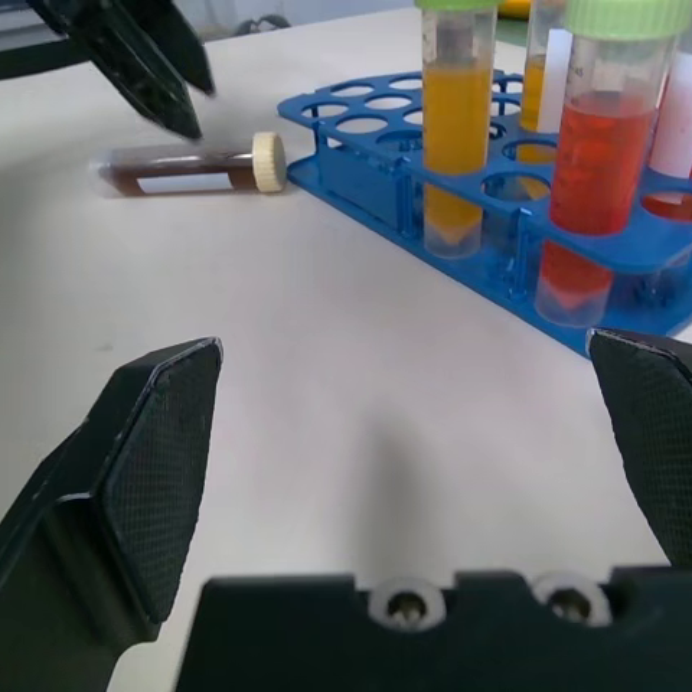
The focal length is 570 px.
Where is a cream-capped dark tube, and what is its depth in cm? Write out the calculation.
Location: (169, 169)
Edges: (91, 166), (284, 162)
Span in pixels = √((284 - 91)² + (166 - 162)²) = 193 px
Actual span ≈ 11.5 cm
Depth = focal length × actual span / span in pixels = 570 × 11.5 / 193 = 34.0 cm
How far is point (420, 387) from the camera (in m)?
0.205
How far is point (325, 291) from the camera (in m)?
0.256
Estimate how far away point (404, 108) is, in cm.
30.2
